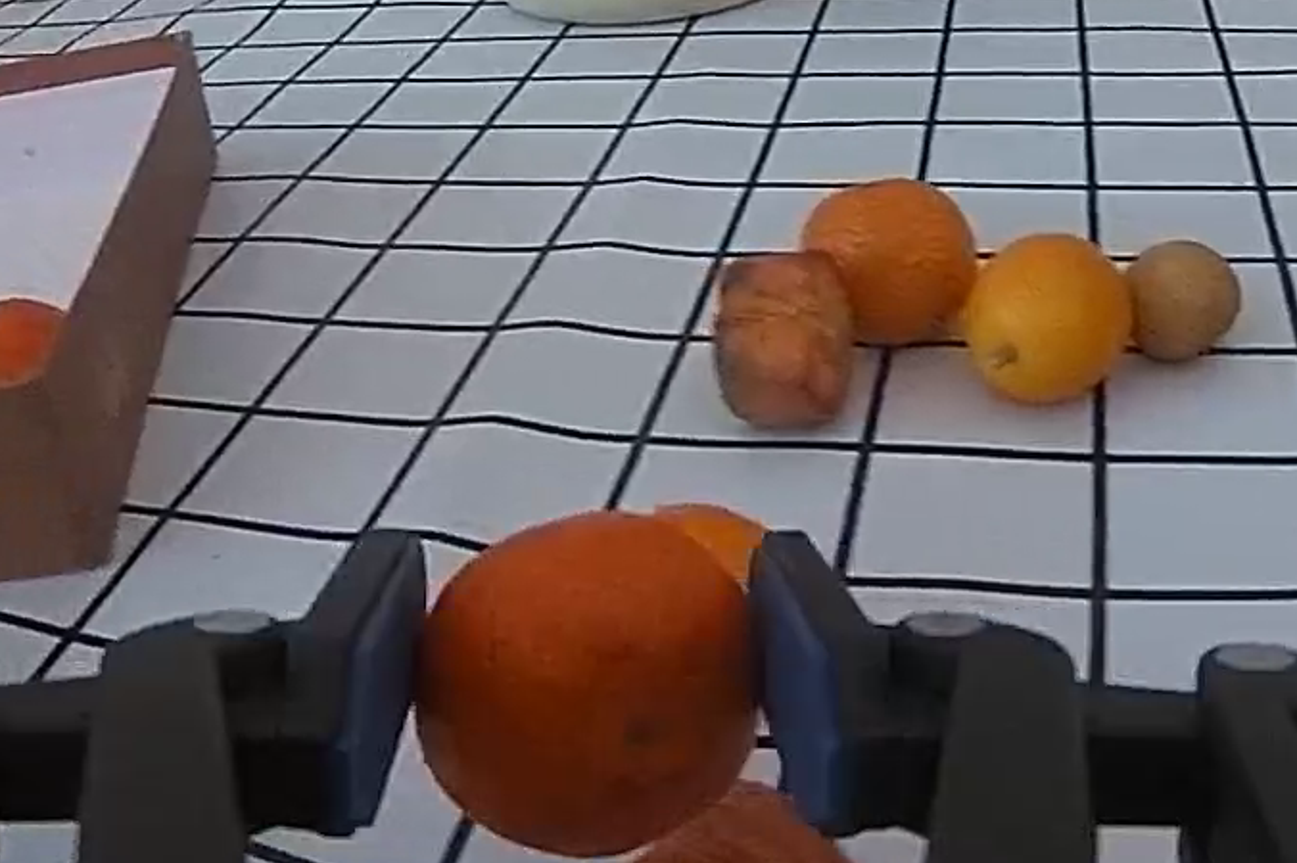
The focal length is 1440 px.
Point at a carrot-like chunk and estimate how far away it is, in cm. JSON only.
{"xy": [783, 338], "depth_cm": 27.9}
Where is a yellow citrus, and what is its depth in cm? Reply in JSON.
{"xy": [1048, 319], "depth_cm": 27.5}
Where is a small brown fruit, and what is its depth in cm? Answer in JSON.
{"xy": [1182, 300], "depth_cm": 28.3}
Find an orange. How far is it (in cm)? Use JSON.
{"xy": [591, 679], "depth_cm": 11.6}
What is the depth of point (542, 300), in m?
0.357
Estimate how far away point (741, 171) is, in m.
0.408
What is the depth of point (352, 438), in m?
0.313
